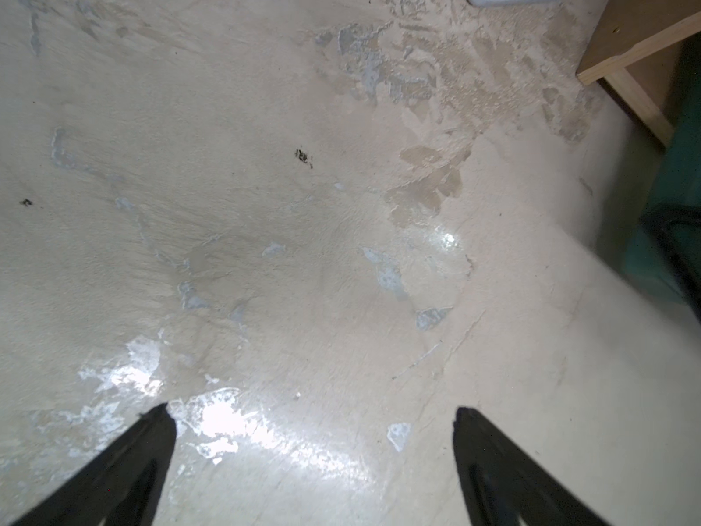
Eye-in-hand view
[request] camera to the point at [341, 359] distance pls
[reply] Approximately 17 centimetres
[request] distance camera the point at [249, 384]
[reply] Approximately 15 centimetres
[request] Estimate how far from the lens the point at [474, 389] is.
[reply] Approximately 21 centimetres
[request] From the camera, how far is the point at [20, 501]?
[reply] Approximately 12 centimetres
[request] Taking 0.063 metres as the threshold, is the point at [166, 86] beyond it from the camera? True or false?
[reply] True
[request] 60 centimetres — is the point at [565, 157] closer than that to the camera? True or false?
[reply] True
